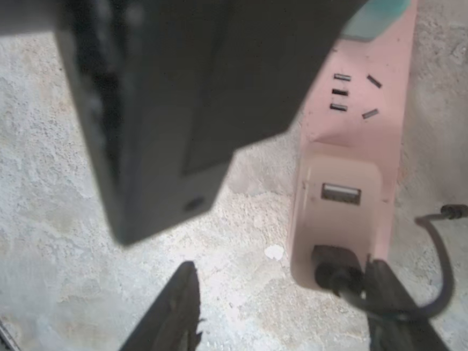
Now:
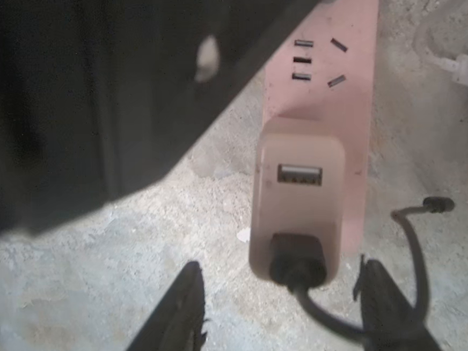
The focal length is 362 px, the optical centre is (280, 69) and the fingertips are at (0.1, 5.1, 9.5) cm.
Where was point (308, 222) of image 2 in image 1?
[346, 238]
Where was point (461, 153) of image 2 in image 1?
out of view
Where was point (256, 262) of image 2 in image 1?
[299, 269]
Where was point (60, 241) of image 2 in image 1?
[100, 242]
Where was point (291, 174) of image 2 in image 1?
[332, 193]
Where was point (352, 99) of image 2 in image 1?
[383, 131]
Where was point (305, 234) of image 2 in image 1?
[344, 248]
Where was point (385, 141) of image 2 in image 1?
[409, 174]
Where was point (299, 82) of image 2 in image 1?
[336, 112]
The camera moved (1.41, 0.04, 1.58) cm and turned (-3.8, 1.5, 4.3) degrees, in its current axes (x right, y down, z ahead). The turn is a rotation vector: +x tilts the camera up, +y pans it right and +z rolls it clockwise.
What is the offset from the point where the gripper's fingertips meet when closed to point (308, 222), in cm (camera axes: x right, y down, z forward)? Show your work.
In image 1: (346, 238)
Lens distortion: small
Without the rotation = (346, 238) rotated by (3.8, -1.5, -4.3) degrees = (346, 204)
Parallax in x = 346 - 308 = 38 px
Pixels from centre = 346 - 280 = 66 px
Depth = (focal length * move right - pixels from centre * move ahead) / parallax = (362 * 1.41 - 66 * 1.58) / 38 = (510.42 - 104.28) / 38 = 406.14 / 38 = 10.7 cm
Right of the camera ~ 0.8 cm
Down from the camera ~ 4.2 cm
From the fingertips = (right, down, depth) - fingertips = (0.8, 4.2, 10.7) - (0.1, 5.1, 9.5) = (0.7, -0.9, 1.2) cm
Between the fingers? maybe
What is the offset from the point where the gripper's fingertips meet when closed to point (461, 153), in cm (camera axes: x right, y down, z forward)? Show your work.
In image 1: out of view, so can't triangulate
Depth ~ 17.2 cm
Right of the camera ~ 8.6 cm
Down from the camera ~ 3.7 cm
From the fingertips = (right, down, depth) - fingertips = (8.6, 3.7, 17.2) - (0.1, 5.1, 9.5) = (8.5, -1.4, 7.7) cm
Between the fingers? no
